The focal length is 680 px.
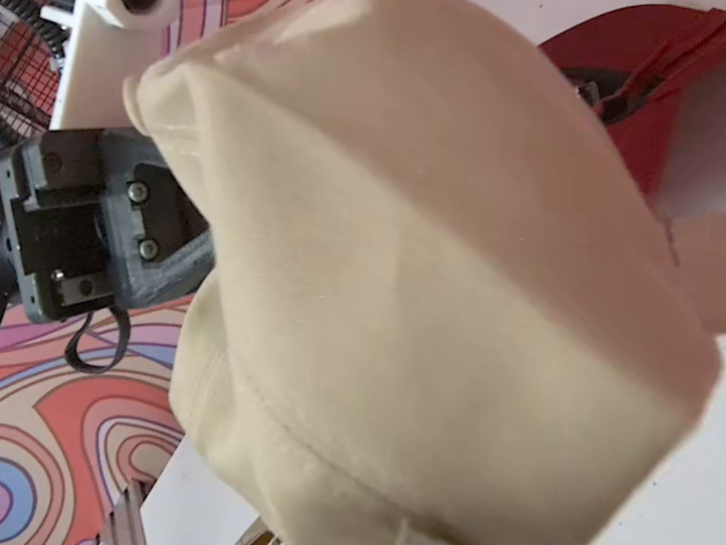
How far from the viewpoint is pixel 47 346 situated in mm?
761

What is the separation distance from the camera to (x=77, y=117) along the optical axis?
0.925 feet

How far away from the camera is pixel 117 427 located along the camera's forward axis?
2.669 feet

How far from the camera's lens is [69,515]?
81.7 centimetres

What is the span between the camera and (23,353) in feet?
2.461

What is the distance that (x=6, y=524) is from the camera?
79.1 centimetres

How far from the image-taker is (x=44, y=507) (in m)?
0.805

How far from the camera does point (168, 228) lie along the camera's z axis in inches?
10.80
